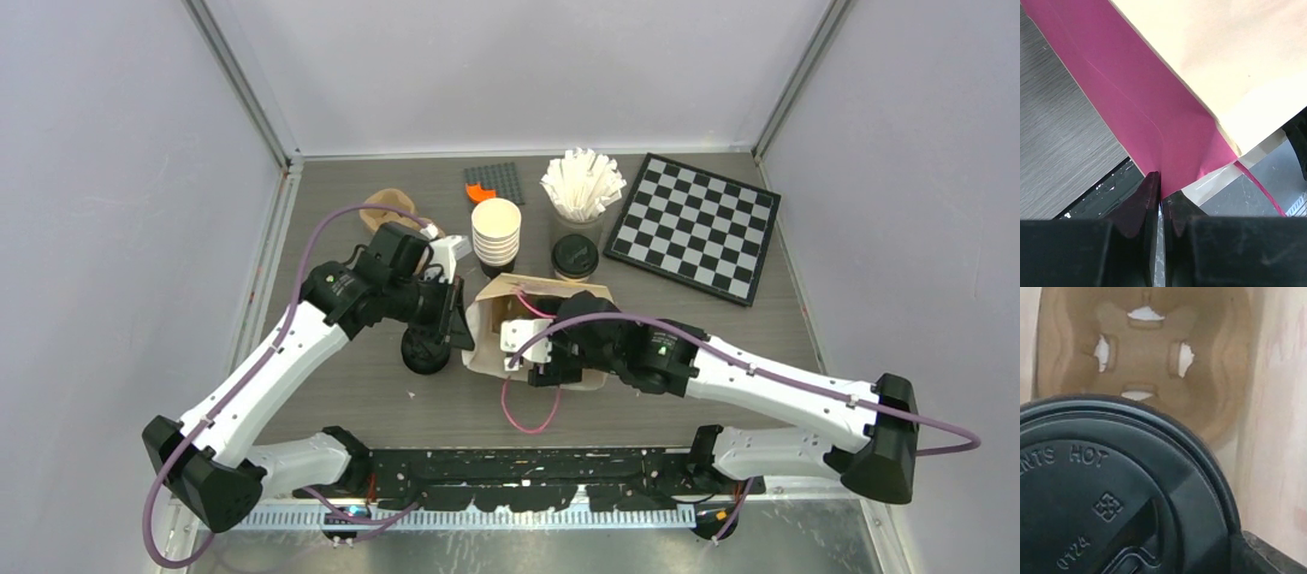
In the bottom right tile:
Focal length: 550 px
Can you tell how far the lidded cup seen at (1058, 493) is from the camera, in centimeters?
13.7cm.
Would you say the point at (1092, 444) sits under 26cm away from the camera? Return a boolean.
True
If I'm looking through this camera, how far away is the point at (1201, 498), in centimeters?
14.0cm.
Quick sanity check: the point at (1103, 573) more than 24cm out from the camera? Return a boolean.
False
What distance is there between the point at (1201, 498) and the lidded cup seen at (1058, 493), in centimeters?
3.6cm.
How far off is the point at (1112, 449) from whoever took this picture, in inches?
5.5in.
